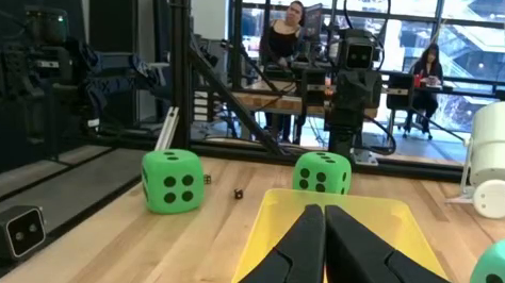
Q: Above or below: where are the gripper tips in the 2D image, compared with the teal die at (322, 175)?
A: Below.
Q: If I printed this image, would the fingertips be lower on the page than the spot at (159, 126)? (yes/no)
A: Yes.
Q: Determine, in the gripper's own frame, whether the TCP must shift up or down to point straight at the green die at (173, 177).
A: Down.
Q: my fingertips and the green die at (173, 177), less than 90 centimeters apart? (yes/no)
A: Yes.
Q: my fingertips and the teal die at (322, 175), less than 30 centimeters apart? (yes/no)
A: No.
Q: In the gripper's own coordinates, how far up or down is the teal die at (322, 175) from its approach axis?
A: 13.8 centimeters down.
